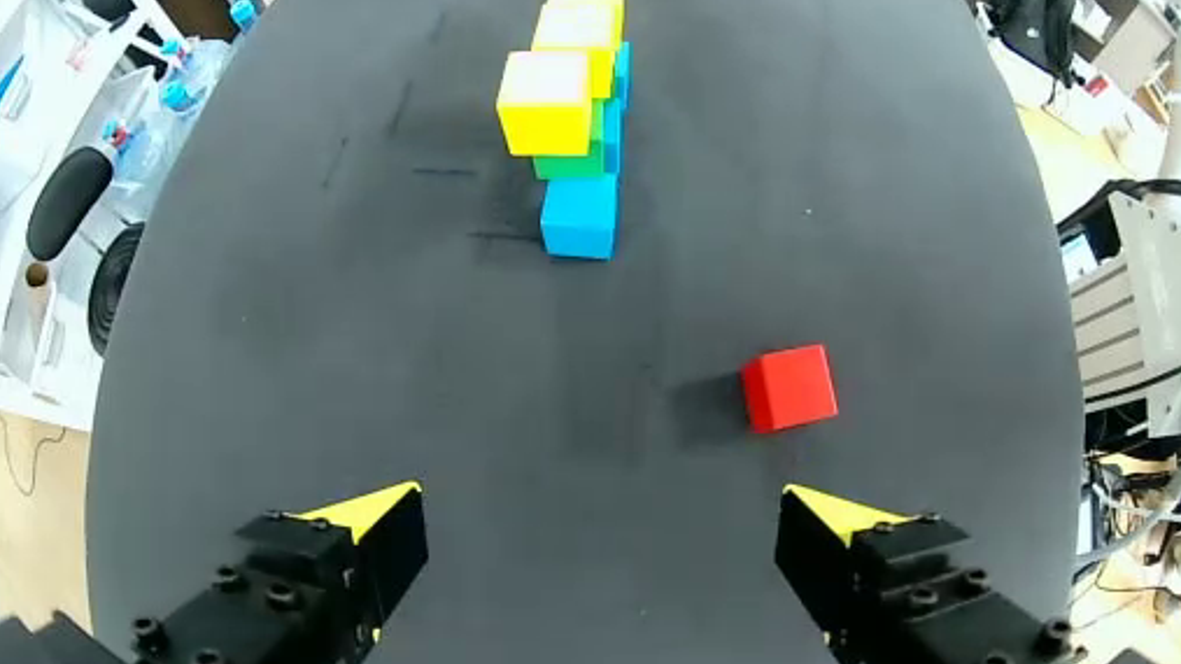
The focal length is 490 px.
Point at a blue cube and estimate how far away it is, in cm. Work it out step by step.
Pixel: (581, 210)
Edges: (577, 256), (580, 179)
Span in the image = sqrt((580 - 577)^2 + (256 - 179)^2) = 77 px
Actual span: about 3.5 cm
Distance = focal length * actual span / span in the image = 490 * 3.5 / 77 = 22.3 cm
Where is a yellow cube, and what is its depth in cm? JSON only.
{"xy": [543, 103], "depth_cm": 15.7}
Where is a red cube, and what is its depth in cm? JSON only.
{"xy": [788, 385], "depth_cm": 18.6}
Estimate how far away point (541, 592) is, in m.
0.188
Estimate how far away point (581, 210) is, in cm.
20.8
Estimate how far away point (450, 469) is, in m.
0.205
